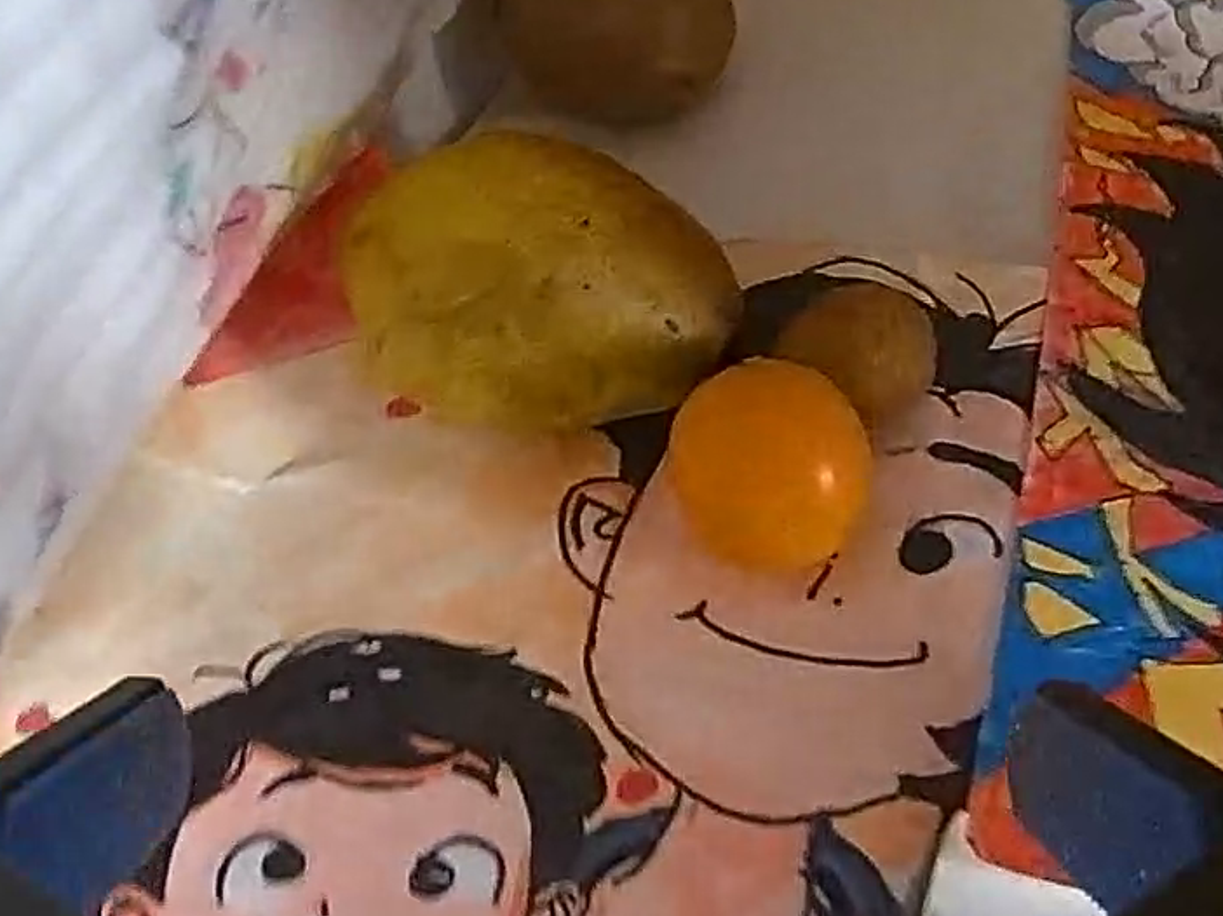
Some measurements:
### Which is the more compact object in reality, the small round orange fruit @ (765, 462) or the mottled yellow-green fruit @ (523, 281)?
the small round orange fruit

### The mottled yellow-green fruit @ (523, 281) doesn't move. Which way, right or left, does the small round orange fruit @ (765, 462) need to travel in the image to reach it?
left

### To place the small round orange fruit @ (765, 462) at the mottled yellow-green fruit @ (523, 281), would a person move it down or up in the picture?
up

